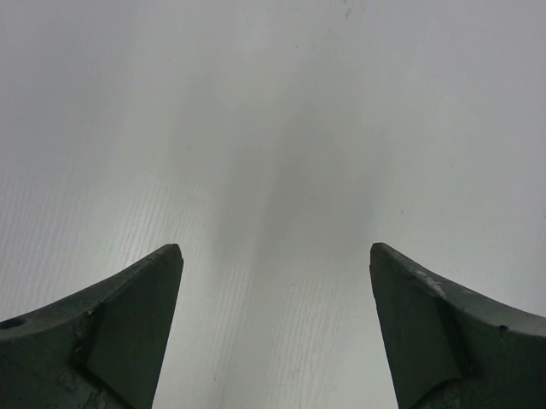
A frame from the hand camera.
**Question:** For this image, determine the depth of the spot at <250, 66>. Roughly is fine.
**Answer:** 34 cm

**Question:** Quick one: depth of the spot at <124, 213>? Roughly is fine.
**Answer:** 32 cm

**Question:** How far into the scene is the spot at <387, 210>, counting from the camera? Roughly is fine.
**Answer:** 36 cm

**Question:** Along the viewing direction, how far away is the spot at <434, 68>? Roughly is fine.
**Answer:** 37 cm

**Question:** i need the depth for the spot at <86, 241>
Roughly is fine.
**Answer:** 32 cm

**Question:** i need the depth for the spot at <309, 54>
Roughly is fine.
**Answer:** 35 cm

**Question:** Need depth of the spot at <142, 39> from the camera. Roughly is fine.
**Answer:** 33 cm

